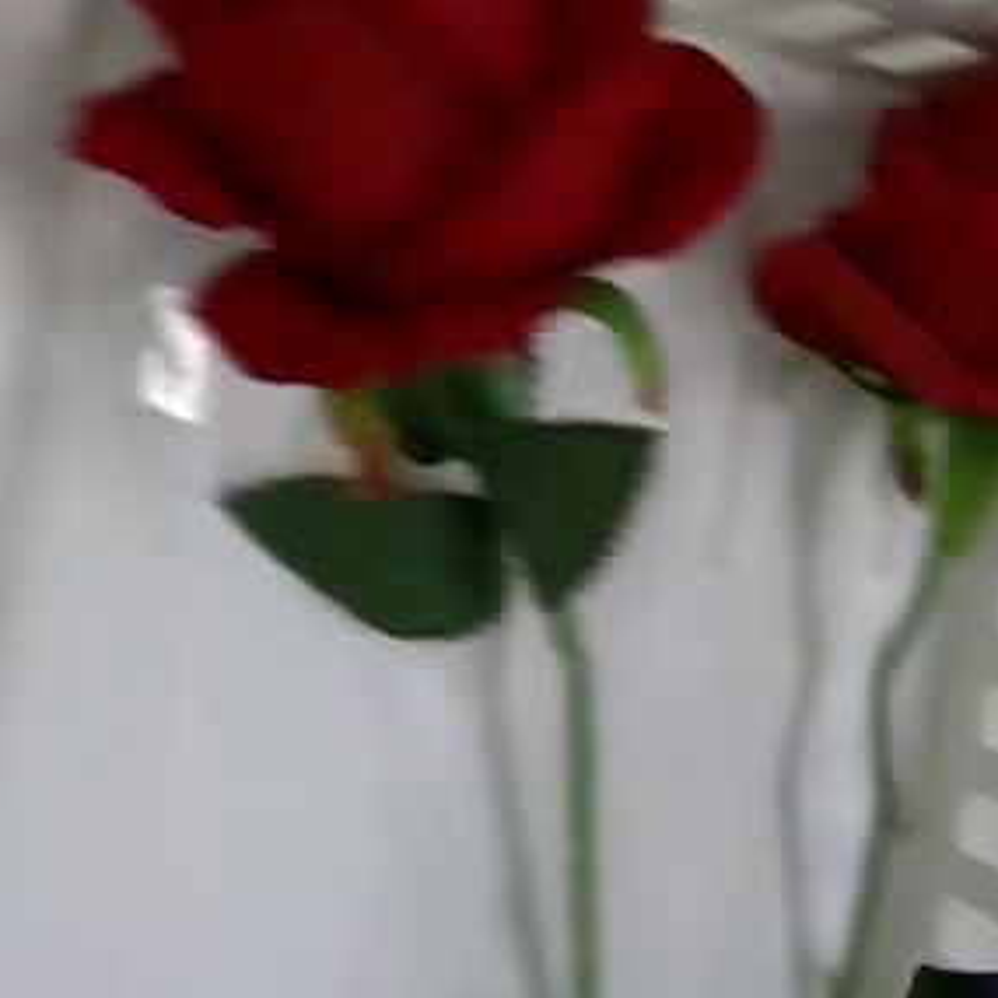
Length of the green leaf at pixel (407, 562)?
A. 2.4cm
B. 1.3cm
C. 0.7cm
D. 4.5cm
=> D
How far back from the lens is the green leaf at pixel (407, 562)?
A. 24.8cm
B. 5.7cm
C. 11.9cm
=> A
